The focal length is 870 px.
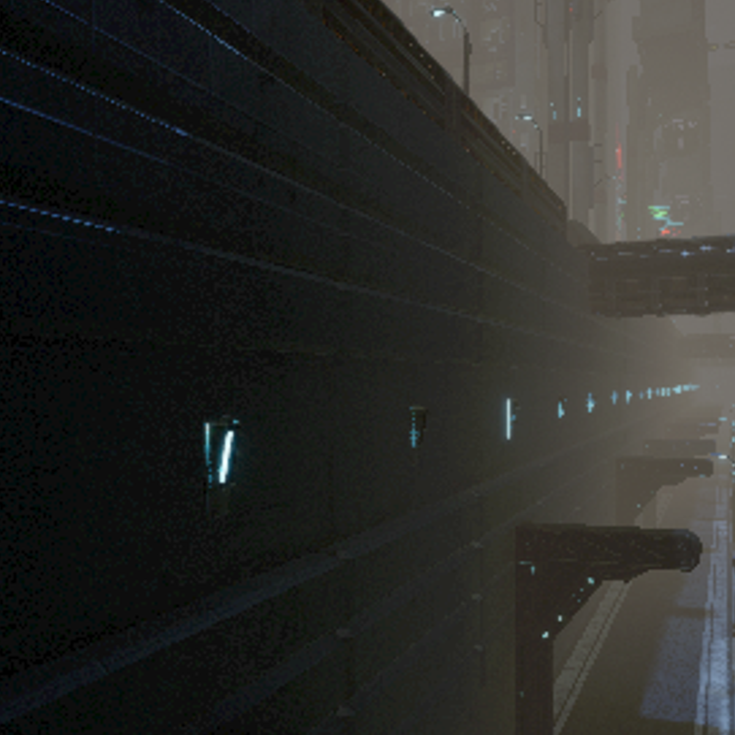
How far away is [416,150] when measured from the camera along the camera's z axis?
1258 centimetres

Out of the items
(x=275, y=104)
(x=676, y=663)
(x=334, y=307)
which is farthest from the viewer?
(x=676, y=663)

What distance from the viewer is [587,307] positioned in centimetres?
2769

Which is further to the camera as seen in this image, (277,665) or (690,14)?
(690,14)

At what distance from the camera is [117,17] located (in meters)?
6.48

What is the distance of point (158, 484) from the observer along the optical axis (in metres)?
7.07

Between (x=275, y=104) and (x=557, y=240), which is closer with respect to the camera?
(x=275, y=104)

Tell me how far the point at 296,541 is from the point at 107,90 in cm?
492

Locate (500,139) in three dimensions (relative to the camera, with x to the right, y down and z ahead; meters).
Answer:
(2.90, -4.91, 19.44)

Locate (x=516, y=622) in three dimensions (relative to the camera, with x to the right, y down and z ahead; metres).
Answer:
(3.12, 5.41, 17.92)

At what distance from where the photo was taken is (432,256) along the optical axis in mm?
13195

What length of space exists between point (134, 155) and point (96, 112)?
0.46m

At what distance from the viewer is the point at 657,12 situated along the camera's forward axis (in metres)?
75.9

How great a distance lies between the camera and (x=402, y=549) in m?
11.8

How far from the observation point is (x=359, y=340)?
1051 centimetres

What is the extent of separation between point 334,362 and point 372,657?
3759 mm

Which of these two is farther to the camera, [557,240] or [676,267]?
[676,267]

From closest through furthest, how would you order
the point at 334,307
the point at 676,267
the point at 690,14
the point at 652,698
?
the point at 334,307, the point at 652,698, the point at 676,267, the point at 690,14

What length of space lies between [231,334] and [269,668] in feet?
10.8

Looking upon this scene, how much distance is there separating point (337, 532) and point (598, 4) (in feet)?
210

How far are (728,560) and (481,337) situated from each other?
2811cm

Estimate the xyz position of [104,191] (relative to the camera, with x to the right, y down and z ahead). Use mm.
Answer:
(-1875, -1228, 6259)

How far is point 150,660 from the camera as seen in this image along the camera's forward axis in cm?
654
